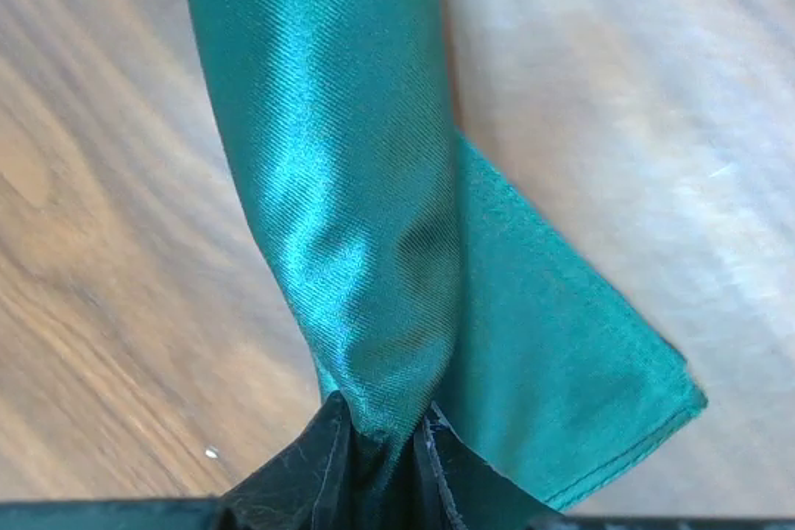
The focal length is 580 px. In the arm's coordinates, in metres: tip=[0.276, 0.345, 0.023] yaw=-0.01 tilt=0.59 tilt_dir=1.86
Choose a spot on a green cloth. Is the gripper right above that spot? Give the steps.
Green cloth: at (427, 281)
Going straight down, the gripper lands at: (391, 387)
Gap right in the picture ≈ 0.013 m
Gap up in the picture ≈ 0.035 m
Picture right, in the arm's axes = (cos(yaw), sin(yaw)) = (cos(-0.01), sin(-0.01)) = (1.000, -0.010)
Picture up, in the arm's axes = (-sin(yaw), cos(yaw)) = (0.010, 1.000)
Move = gap right × picture right + gap up × picture up = 0.013 × (1.000, -0.010) + 0.035 × (0.010, 1.000) = (0.013, 0.035) m
Goal = tip + move = (0.276, 0.345) + (0.013, 0.035) = (0.289, 0.380) m
Distance to move = √(0.013² + 0.035²) = 0.037 m
Lined up (within 0.02 m)? 0.037 ≥ 0.02, so no
